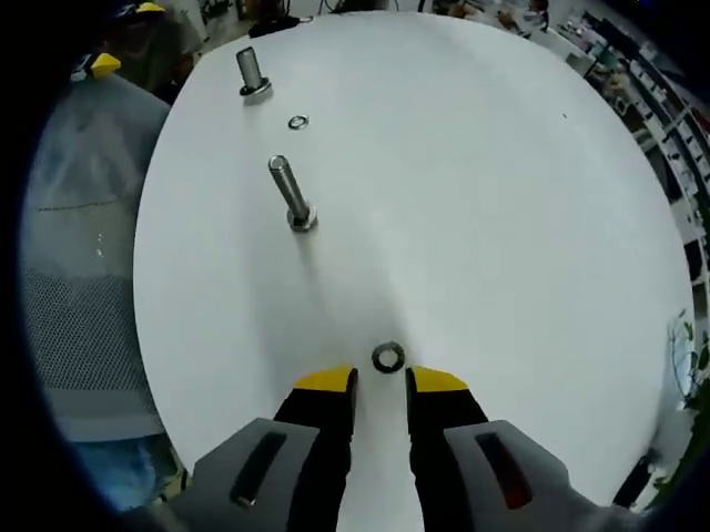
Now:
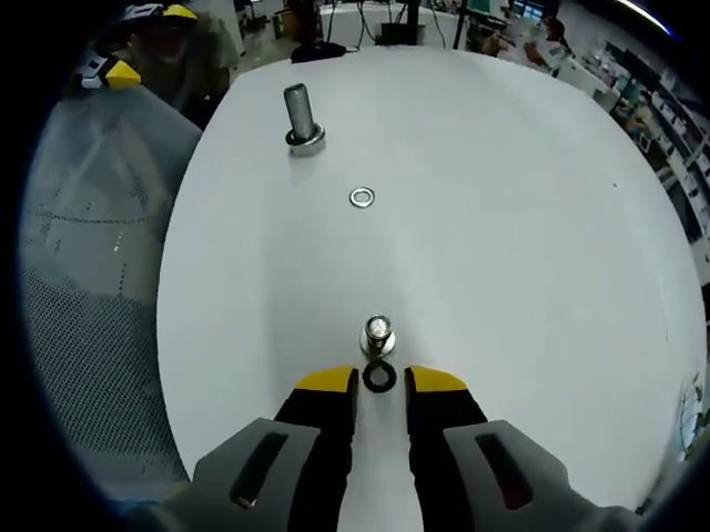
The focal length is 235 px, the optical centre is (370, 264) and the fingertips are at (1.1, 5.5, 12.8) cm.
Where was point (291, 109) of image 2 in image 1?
[242, 68]
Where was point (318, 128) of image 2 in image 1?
[266, 80]
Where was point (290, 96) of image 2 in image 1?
[241, 58]
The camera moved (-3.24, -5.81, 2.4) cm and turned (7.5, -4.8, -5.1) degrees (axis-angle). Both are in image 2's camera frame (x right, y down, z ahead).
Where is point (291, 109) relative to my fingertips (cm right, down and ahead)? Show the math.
Same point in image 1: (242, 68)
Lens distortion: too large to triangulate
Depth by eye ≈ 15.5 cm
Right of the camera ≈ -6.5 cm
Down from the camera ≈ -12.9 cm
Offset = (right, down, depth) - fingertips = (-6.5, -12.9, 15.5) - (1.1, 5.5, 12.8) = (-7.6, -18.4, 2.7) cm
Between the fingers? no
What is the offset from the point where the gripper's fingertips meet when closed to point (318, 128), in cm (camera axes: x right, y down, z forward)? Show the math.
Same point in image 1: (266, 80)
Lens distortion: too large to triangulate
Depth by eye ≈ 18.9 cm
Right of the camera ≈ -4.8 cm
Down from the camera ≈ -12.8 cm
Offset = (right, down, depth) - fingertips = (-4.8, -12.8, 18.9) - (1.1, 5.5, 12.8) = (-5.9, -18.3, 6.1) cm
Between the fingers? no
